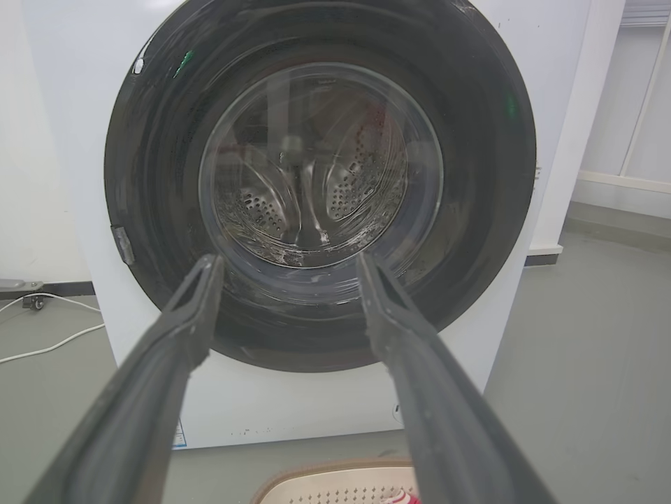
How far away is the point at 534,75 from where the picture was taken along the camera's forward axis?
413 mm

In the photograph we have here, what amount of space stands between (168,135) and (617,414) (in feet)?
3.236

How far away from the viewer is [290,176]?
1.510ft

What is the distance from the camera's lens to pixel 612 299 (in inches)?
44.70

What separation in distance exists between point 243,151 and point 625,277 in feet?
4.613

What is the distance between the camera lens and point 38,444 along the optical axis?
0.601 meters

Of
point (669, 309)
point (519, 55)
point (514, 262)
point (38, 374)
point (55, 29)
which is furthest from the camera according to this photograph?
point (669, 309)

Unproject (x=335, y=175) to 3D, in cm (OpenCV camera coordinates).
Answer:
(-0.1, -10.6, 47.5)

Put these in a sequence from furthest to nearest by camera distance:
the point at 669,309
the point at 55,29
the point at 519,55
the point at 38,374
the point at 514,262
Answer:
the point at 669,309 → the point at 38,374 → the point at 514,262 → the point at 519,55 → the point at 55,29

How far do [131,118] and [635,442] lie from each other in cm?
100.6

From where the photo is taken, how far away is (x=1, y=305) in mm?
962

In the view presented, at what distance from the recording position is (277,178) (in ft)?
1.502

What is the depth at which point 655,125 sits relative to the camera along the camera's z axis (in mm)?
1527

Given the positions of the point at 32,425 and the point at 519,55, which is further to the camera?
the point at 32,425

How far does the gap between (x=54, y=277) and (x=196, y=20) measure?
1071mm

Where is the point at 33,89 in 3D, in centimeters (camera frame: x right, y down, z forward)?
(-75.4, -40.8, 74.7)

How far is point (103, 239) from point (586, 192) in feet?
6.796

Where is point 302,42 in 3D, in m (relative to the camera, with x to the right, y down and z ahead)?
(-0.034, -0.214, 0.341)

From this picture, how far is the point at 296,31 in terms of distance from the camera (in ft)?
1.086

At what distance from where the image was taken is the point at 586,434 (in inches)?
28.23

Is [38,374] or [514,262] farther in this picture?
[38,374]

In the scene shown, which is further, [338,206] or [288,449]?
[288,449]

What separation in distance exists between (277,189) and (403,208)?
0.593ft
